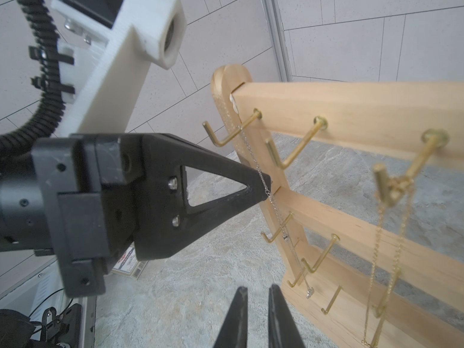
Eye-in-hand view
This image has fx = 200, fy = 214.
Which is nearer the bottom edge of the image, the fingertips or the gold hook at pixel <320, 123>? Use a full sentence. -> The fingertips are nearer the bottom of the image than the gold hook at pixel <320, 123>.
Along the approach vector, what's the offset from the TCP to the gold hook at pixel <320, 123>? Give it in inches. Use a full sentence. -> Ignoring sideways offset, the gold hook at pixel <320, 123> is ahead of the fingertips along the gripper's axis by 1.1 inches.
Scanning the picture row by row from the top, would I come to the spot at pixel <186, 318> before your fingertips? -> No.
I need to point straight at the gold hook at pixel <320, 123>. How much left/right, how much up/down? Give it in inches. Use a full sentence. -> Lining the jaws up with the gold hook at pixel <320, 123> requires a translation of 1.1 inches right and 2.7 inches up.
